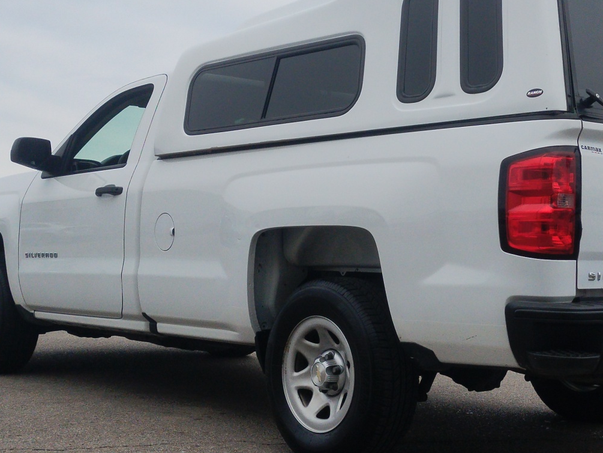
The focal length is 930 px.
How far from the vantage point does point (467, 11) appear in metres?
4.13

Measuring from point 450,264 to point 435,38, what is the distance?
1.09 meters

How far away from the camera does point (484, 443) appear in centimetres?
509

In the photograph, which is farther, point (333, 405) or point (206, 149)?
point (206, 149)

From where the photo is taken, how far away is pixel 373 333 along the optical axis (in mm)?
4161

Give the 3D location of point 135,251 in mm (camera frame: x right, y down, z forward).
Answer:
(-991, 149, 5783)

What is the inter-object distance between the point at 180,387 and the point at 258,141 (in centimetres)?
261

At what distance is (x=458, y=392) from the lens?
22.5ft

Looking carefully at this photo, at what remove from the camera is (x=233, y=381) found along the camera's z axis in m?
7.29

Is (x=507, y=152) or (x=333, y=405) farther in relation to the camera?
(x=333, y=405)

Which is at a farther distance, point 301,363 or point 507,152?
point 301,363

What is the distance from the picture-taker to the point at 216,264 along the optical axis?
16.8 ft

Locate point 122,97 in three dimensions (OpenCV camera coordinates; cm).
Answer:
(-121, -87, 648)

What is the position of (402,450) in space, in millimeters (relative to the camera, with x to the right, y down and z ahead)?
(524, 1165, 4844)

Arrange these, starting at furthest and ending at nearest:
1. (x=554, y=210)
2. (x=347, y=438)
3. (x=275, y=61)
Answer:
(x=275, y=61), (x=347, y=438), (x=554, y=210)

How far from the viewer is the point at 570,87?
3.72m

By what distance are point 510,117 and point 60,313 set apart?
385cm

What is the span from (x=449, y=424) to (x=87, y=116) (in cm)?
328

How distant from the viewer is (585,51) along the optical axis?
12.8 ft

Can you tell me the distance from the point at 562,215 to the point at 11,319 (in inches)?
187

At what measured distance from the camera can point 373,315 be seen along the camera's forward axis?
422 cm

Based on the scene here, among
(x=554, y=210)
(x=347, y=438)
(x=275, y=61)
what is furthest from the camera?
(x=275, y=61)

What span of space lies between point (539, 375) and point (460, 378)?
59cm
